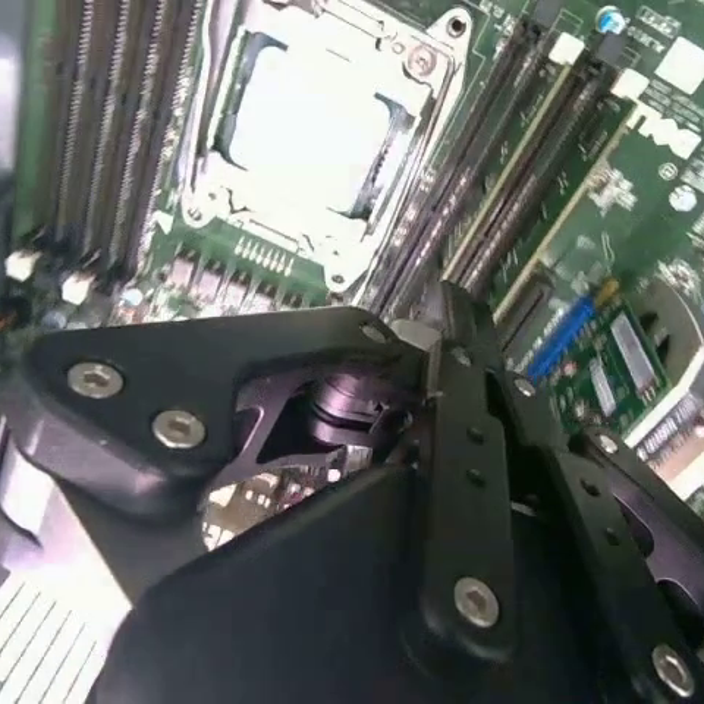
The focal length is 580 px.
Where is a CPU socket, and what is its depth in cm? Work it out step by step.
Position in the image: (336, 103)
Edge pixels: (224, 70), (424, 162)
Size in pixels = √((424 − 224)² + (162 − 70)²) = 220 px
Real size ≈ 6.8 cm
Distance from the camera = focal length × real size / size in pixels = 580 × 6.8 / 220 = 17.9 cm
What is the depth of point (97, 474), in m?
0.07
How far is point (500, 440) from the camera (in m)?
0.10
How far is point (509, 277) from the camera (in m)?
0.21
